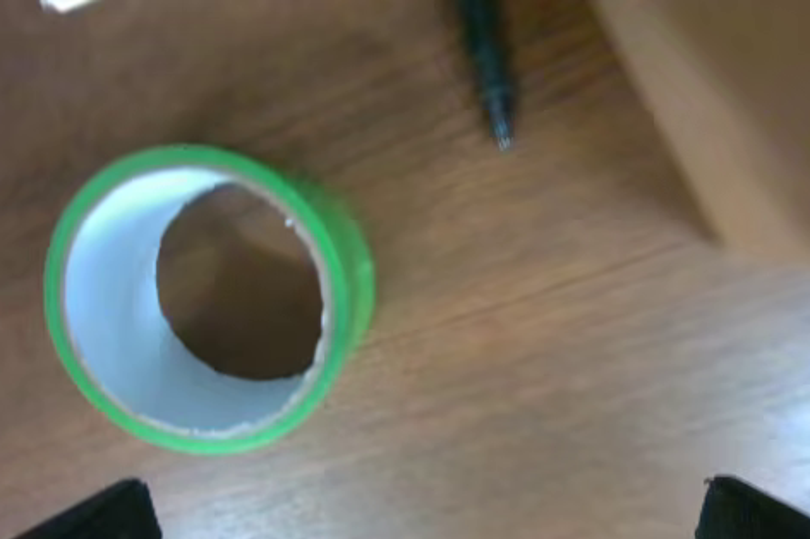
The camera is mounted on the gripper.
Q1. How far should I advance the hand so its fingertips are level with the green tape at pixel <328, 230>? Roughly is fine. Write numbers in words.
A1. eight centimetres

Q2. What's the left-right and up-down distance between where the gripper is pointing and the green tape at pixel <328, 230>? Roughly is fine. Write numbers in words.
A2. three centimetres left, two centimetres up

